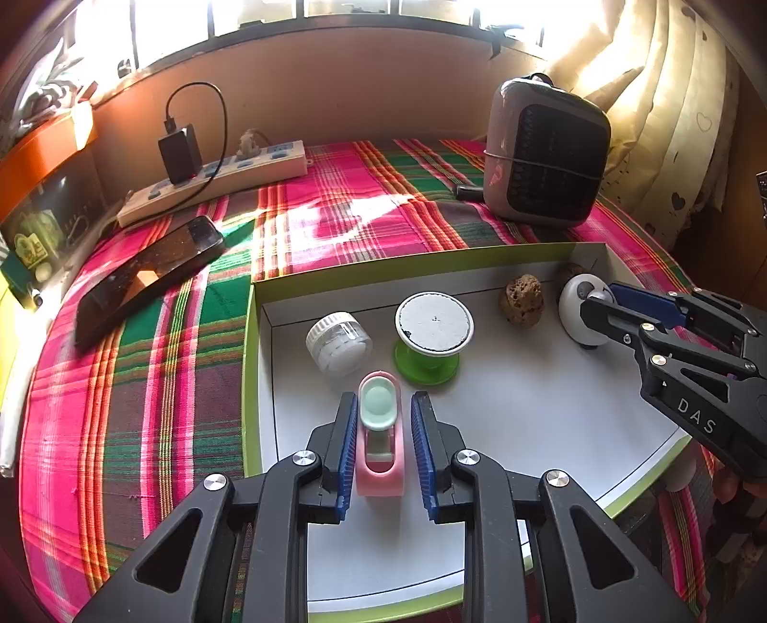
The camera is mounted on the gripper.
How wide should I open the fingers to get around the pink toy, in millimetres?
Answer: 15 mm
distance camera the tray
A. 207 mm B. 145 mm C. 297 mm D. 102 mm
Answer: B
